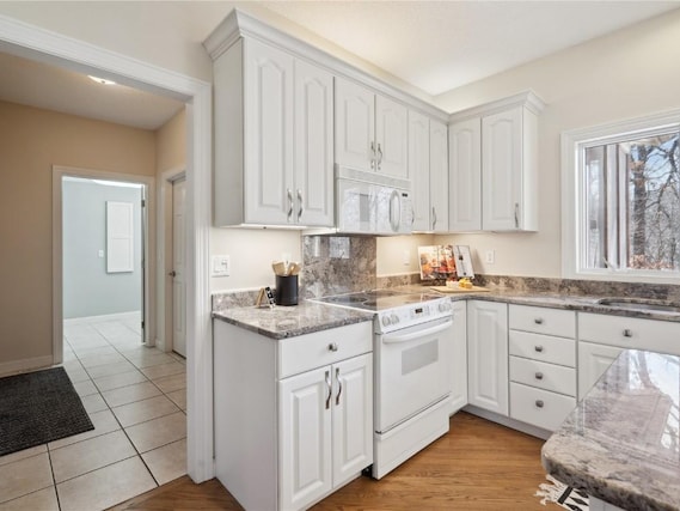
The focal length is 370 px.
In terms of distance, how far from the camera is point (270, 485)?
1.62 metres

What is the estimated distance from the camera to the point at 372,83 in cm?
247

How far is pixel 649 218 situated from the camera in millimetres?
2677

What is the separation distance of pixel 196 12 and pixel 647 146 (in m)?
3.09

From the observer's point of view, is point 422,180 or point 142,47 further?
point 422,180

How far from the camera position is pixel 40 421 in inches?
102

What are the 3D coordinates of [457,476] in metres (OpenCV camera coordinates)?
(0.65, 1.24, 2.10)

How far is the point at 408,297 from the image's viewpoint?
264cm

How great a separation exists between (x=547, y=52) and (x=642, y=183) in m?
1.22

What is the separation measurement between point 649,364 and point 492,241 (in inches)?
92.1

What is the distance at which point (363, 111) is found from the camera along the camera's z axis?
8.00 ft

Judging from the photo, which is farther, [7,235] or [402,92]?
[7,235]

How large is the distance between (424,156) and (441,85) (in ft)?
3.21

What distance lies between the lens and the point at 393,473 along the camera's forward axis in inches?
83.1

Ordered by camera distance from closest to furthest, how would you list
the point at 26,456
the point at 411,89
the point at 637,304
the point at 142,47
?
the point at 142,47 → the point at 26,456 → the point at 637,304 → the point at 411,89

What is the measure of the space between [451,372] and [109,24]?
9.38 ft

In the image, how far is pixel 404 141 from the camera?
9.15 feet

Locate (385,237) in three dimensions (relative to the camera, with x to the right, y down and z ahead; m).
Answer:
(0.39, -0.15, 3.20)

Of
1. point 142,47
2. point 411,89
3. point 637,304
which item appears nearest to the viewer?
point 142,47

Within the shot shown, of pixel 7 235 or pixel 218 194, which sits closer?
pixel 218 194

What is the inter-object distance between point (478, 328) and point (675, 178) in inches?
64.2

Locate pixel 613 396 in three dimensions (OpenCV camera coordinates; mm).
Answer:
(610, 315, 850)

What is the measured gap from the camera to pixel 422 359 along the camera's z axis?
91.0 inches
